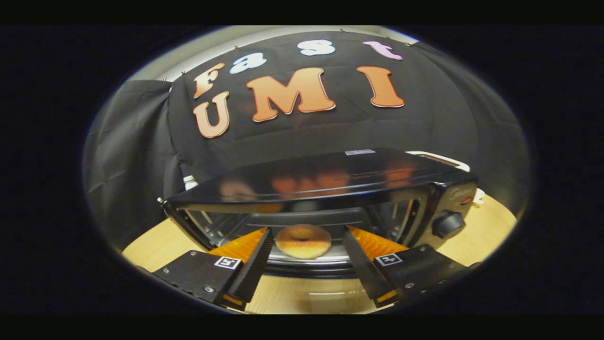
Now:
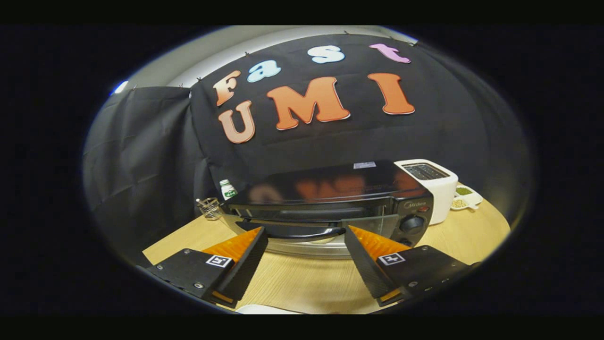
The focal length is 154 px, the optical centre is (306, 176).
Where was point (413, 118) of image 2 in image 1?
[402, 112]
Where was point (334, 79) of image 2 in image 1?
[320, 70]
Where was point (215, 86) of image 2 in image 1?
[196, 78]
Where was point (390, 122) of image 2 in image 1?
[378, 115]
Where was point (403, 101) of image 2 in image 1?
[393, 94]
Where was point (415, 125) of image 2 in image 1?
[404, 119]
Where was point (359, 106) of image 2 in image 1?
[346, 97]
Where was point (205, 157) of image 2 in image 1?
[176, 154]
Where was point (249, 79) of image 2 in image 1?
[231, 71]
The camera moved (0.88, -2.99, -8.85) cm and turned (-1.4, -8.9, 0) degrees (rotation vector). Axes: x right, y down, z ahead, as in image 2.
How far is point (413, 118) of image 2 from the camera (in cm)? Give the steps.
Same point in image 1: (402, 112)
Lens distortion: too large to triangulate
Estimated depth ≈ 54.8 cm
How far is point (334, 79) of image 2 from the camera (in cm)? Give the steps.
Same point in image 1: (320, 70)
Lens distortion: too large to triangulate
Estimated depth ≈ 58.8 cm
